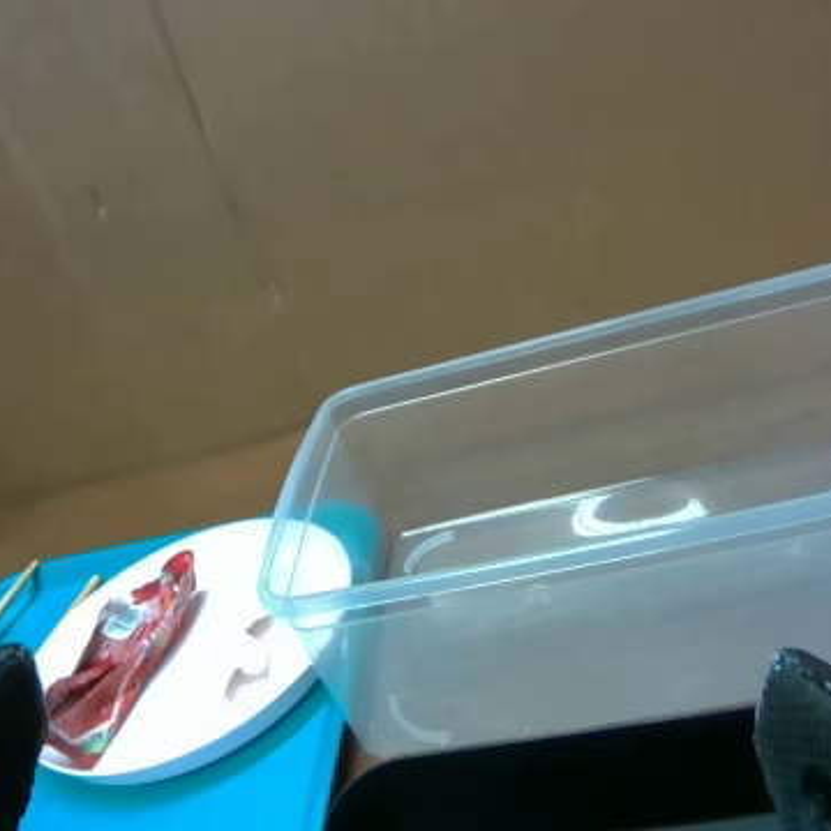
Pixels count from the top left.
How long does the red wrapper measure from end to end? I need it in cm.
close to 12.9 centimetres

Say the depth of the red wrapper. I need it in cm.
That's 38.0 centimetres.

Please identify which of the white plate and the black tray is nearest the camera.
The black tray is nearer the lens.

